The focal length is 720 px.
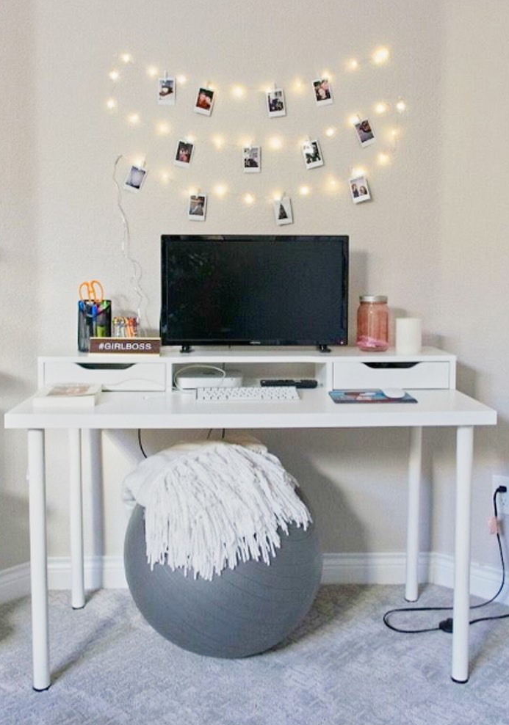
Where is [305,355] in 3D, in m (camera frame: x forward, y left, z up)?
(2.17, -0.15, 0.02)

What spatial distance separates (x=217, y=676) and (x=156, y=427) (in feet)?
2.28

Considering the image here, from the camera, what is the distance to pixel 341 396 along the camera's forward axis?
201 cm

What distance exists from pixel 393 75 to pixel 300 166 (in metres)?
0.42

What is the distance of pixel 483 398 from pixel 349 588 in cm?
79

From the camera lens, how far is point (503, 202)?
89.3 inches

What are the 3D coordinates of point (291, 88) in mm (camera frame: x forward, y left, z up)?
(2366, -120, 899)

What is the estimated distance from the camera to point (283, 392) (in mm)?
2048

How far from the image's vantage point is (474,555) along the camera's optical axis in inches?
95.7

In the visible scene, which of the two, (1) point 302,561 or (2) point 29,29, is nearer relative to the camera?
(1) point 302,561

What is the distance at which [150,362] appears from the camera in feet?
6.96

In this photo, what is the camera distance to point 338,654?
2011 millimetres

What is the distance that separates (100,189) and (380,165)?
93 cm

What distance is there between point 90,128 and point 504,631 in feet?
6.69

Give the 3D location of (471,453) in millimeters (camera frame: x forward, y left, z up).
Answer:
(1870, -564, -236)

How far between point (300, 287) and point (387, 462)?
71 cm

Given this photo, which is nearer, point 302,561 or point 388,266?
point 302,561

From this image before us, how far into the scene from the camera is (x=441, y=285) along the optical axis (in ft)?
7.96

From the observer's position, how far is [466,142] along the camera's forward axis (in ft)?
7.65

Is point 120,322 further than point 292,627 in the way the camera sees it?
Yes

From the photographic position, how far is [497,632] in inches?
84.2
